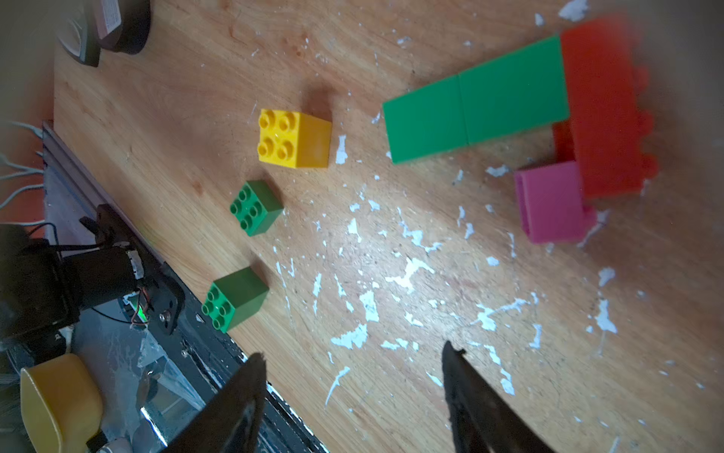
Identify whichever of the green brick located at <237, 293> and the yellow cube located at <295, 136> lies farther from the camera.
The green brick

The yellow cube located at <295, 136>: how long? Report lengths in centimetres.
4.7 centimetres

